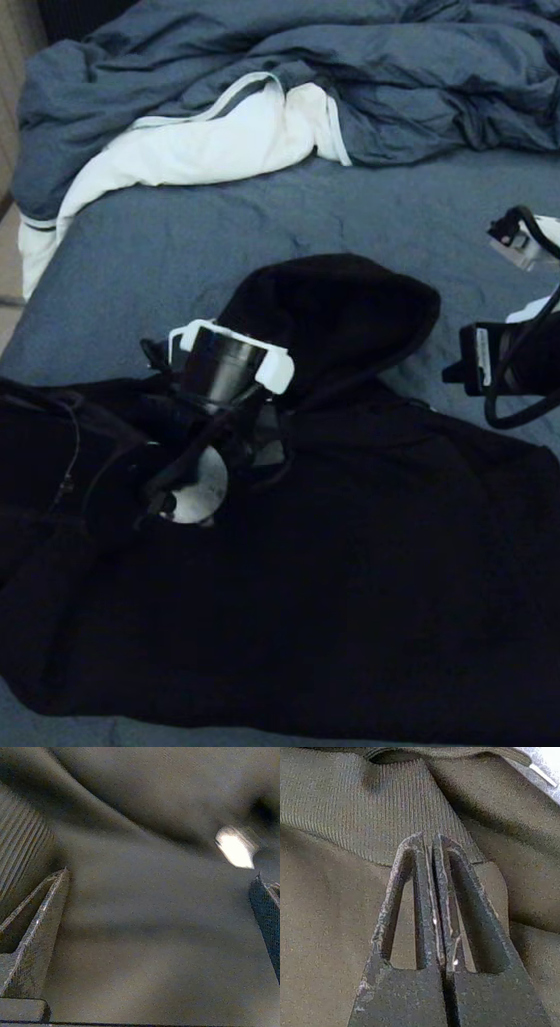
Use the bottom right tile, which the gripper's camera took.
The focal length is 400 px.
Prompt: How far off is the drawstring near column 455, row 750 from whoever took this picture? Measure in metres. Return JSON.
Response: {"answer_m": 0.212}

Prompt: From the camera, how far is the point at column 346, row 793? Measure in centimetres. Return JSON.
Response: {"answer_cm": 19.2}

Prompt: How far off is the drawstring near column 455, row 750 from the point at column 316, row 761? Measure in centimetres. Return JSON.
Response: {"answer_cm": 7.4}

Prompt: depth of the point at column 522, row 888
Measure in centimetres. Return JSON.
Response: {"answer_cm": 23.3}

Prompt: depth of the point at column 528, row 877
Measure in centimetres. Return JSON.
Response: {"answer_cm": 23.0}

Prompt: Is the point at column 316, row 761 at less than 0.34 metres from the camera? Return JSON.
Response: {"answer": true}

